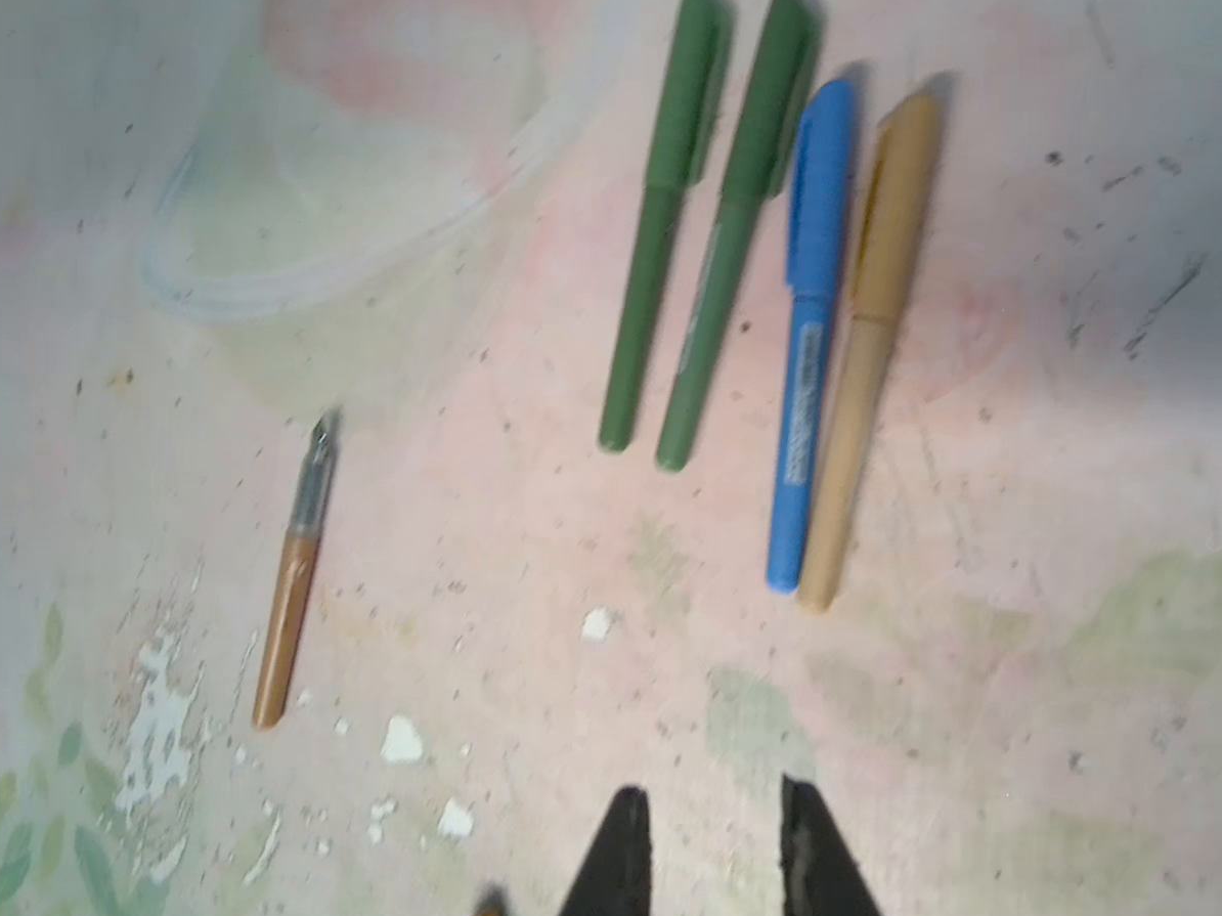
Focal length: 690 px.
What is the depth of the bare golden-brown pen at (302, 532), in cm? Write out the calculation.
True size ≈ 12.6 cm
Edge pixels: (264, 728), (327, 412)
Size in the image = √((327 − 264)² + (728 − 412)²) = 322 px
Depth = focal length × true size / size in the image = 690 × 12.6 / 322 = 27.0 cm
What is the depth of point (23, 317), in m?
0.38
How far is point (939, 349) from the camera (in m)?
0.20
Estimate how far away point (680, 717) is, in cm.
22.4
